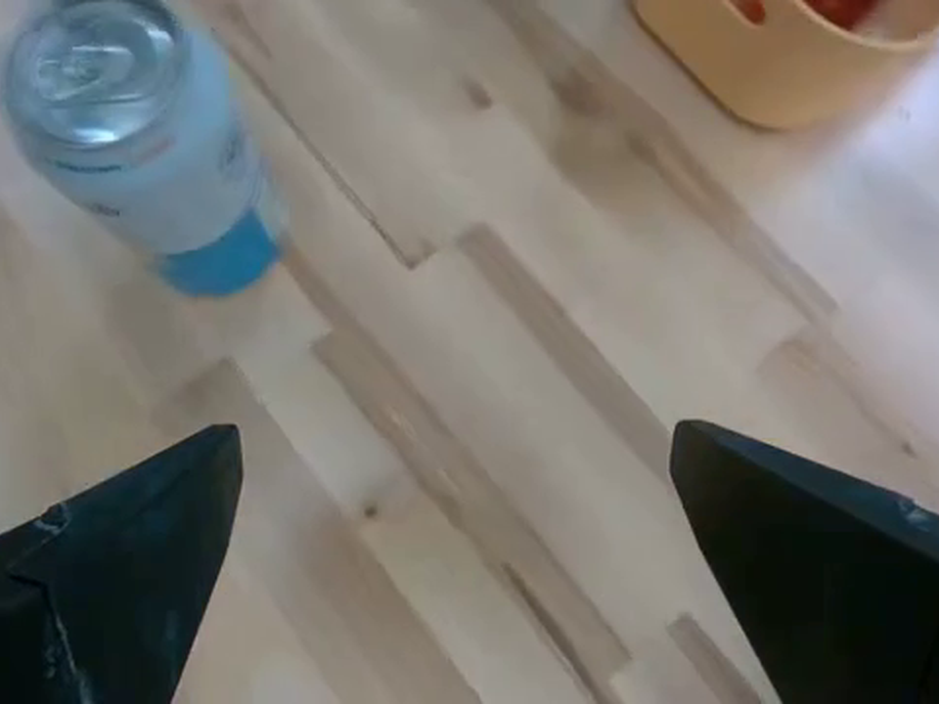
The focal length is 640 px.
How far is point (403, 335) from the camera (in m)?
0.285
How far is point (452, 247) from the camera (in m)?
0.295
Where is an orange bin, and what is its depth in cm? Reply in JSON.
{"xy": [789, 69], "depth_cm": 25.8}
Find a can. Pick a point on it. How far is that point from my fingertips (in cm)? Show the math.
Where the fingertips would meet: pixel (474, 458), depth ≈ 10.9 cm
Can: pixel (114, 77), depth ≈ 17.9 cm
Forward = object depth − fingertip depth = 17.9 − 10.9 = 7.0 cm
Right of the fingertips ≈ -9.5 cm
Down from the fingertips ≈ -9.5 cm
Total distance = √(forward² + right² + down²) = √(7.0² + (-9.5)² + (-9.5)²) = 15.1 cm
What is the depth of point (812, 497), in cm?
7.6
